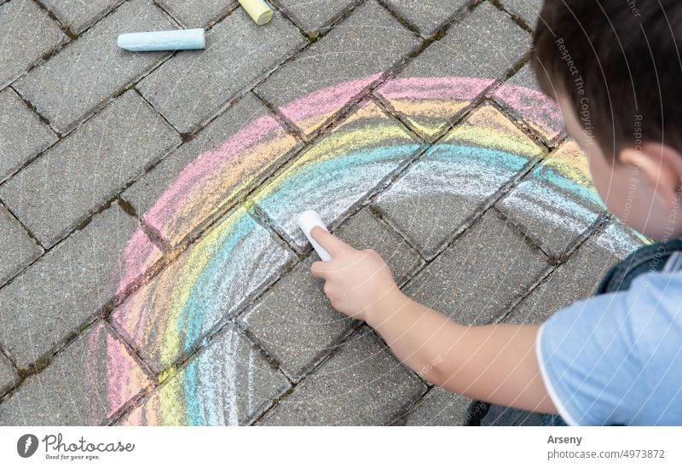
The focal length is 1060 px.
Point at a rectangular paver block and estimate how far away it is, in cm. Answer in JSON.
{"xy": [200, 289], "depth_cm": 114.1}
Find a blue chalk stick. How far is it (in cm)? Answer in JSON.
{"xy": [163, 40], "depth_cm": 119.7}
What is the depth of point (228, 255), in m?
1.150
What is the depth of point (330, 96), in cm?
120.2
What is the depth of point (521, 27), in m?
1.218
